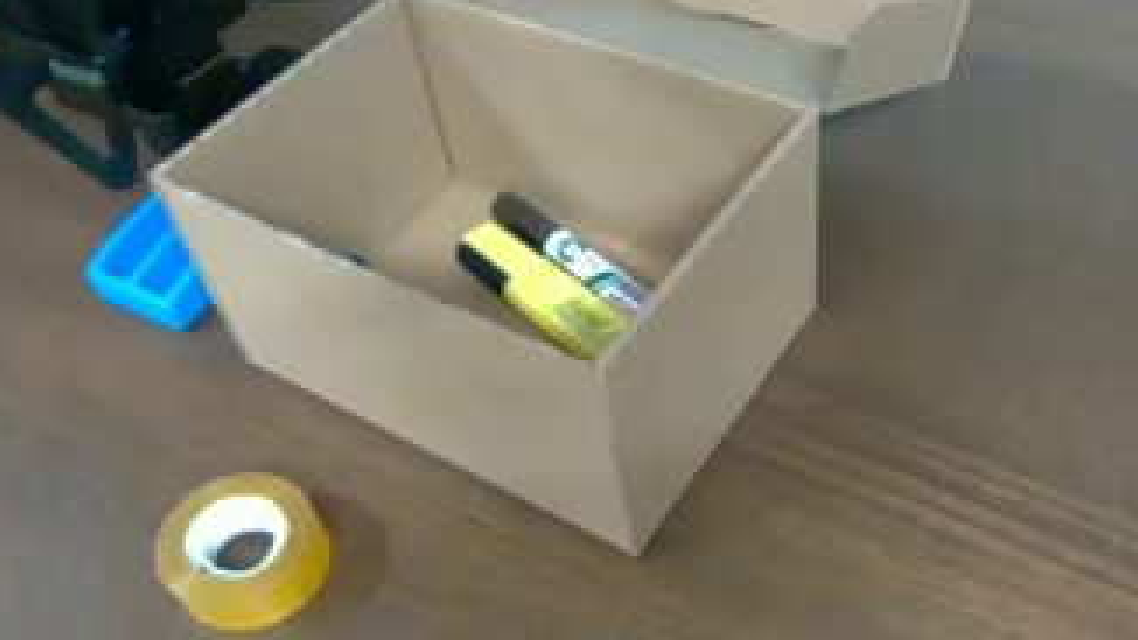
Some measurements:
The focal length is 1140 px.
How much jaw opening does the yellow tape roll at <253, 501> require (centimeters)? Answer in JSON. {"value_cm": 5.4}
The yellow highlighter at <540, 292> to the yellow tape roll at <253, 501>, how far (centimeters)? Answer in JSON. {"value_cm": 13.6}
